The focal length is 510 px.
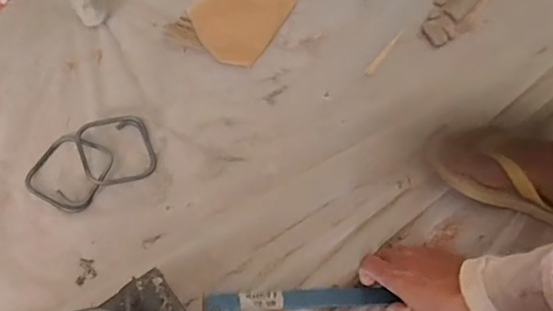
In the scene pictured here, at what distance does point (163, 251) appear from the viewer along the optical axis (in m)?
0.626

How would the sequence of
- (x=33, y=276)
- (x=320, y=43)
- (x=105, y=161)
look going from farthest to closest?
1. (x=320, y=43)
2. (x=105, y=161)
3. (x=33, y=276)

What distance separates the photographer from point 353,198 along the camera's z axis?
686 mm

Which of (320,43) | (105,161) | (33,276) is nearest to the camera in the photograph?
(33,276)

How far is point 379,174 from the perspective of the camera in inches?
27.83

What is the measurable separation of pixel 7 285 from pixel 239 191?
312mm

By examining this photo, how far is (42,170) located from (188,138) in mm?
200

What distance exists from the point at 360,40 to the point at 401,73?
0.084 meters

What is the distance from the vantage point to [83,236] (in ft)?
2.049

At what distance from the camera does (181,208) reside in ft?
2.130

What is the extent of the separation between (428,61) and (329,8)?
173mm

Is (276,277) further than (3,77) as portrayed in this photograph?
No

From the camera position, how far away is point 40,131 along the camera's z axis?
27.07 inches

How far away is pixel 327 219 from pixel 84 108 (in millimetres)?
371

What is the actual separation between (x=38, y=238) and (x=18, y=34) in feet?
1.081

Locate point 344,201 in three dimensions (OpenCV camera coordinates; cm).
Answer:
(8.7, 6.1, 68.2)

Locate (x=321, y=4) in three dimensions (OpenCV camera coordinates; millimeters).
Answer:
(67, -237, 838)

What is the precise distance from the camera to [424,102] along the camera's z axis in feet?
2.516

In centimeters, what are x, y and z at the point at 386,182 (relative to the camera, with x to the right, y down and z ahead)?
(14.4, 3.7, 70.3)

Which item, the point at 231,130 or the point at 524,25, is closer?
the point at 231,130

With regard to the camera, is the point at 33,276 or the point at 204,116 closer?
the point at 33,276

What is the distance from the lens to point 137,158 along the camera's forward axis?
0.678 meters

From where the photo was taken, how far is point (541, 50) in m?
0.840
